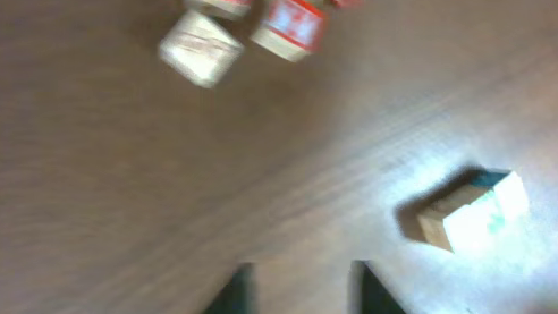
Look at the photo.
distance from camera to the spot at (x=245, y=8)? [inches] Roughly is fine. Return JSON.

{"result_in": 10}

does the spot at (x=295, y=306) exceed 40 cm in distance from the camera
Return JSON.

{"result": false}

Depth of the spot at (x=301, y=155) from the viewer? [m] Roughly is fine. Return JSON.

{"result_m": 0.27}

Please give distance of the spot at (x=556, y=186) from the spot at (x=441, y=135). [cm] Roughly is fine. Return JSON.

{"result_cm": 17}

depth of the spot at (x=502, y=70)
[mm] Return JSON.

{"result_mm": 339}

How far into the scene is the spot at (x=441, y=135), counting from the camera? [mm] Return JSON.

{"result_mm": 316}

